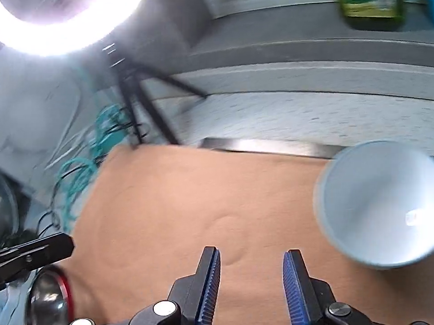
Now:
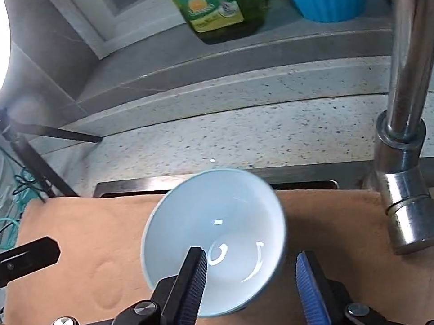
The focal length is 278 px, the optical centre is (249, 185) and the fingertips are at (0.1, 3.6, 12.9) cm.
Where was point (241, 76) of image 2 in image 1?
[379, 66]
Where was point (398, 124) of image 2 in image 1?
out of view
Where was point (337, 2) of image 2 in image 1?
out of view
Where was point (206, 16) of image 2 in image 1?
[362, 4]
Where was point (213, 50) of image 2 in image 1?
[360, 35]
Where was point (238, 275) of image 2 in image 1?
[389, 238]
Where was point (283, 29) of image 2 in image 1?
[422, 33]
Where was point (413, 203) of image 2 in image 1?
out of view
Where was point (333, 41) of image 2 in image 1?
out of view
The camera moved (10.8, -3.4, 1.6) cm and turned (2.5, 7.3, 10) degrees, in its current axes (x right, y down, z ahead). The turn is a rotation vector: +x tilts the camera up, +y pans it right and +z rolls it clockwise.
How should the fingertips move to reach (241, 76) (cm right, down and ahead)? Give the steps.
Match in image 1: (379, 66)
Lens distortion: too large to triangulate
Depth ≈ 31.4 cm
Right of the camera ≈ -0.9 cm
Down from the camera ≈ -13.0 cm
Offset = (right, down, depth) - fingertips = (-0.9, -13.0, 31.4) - (0.1, 3.6, 12.9) = (-1.0, -16.6, 18.5) cm
If I closed now, would that point be between the fingertips? no
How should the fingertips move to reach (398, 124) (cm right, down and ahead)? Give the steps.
Match in image 1: out of view, so can't triangulate
Depth ≈ 14.7 cm
Right of the camera ≈ 9.0 cm
Down from the camera ≈ -3.7 cm
Offset = (right, down, depth) - fingertips = (9.0, -3.7, 14.7) - (0.1, 3.6, 12.9) = (8.9, -7.3, 1.8) cm
If I closed now, would that point be between the fingertips? no
